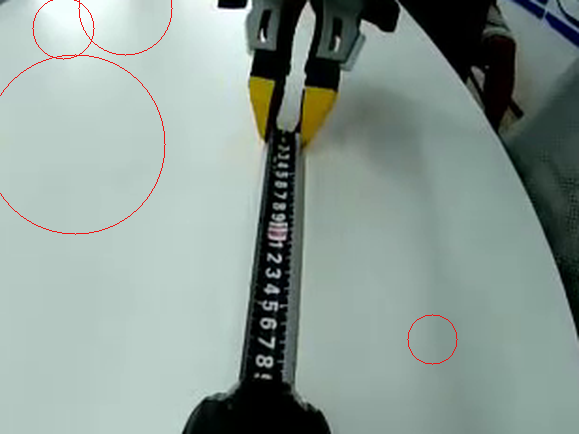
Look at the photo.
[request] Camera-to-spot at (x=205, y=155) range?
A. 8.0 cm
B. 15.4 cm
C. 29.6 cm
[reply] C
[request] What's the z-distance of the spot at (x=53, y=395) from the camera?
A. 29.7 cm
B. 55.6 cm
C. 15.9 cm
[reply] C
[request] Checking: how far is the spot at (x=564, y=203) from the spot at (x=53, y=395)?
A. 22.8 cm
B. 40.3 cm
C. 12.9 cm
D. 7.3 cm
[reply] B
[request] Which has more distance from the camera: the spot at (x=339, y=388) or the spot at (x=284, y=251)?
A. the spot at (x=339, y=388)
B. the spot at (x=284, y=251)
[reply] B
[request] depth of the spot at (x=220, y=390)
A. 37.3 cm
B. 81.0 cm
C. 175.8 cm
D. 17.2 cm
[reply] D
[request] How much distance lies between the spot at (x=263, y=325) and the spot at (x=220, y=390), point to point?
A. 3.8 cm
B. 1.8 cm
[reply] A
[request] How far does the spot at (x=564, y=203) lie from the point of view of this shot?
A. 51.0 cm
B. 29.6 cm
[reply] B
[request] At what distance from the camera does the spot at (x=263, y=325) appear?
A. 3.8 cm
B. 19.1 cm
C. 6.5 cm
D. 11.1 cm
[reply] B
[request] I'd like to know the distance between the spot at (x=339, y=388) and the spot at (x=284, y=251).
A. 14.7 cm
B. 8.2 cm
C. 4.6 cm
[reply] B
